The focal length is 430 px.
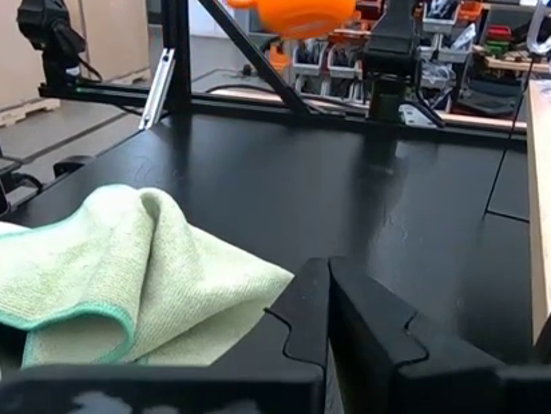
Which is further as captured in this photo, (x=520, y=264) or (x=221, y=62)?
(x=221, y=62)

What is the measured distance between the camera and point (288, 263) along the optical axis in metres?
0.379

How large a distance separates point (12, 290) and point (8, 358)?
0.043m

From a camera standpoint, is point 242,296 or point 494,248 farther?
point 494,248

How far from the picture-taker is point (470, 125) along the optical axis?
73.6 cm

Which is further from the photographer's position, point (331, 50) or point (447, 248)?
point (331, 50)

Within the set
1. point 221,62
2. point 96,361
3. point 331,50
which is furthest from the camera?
point 221,62

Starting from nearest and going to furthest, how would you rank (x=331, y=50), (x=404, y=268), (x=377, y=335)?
(x=377, y=335) → (x=404, y=268) → (x=331, y=50)

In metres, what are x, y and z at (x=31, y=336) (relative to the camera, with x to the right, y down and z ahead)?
(-0.149, 0.079, 0.265)

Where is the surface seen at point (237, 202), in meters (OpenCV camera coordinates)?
(-0.041, -0.004, 0.472)

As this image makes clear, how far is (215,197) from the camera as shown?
48.2 centimetres

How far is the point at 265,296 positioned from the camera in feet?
0.940

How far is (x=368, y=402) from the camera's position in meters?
0.071

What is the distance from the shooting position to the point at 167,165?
554 millimetres

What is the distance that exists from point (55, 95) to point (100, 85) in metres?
0.087

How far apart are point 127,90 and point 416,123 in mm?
524

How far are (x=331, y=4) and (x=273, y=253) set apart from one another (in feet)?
0.708

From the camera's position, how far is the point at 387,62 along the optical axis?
665 millimetres

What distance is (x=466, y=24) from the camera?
199.3 cm

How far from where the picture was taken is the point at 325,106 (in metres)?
0.764

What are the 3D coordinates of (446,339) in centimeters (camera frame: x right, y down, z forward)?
(2.5, 2.0, 6.4)

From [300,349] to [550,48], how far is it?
0.385m

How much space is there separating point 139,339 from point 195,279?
4.8 centimetres
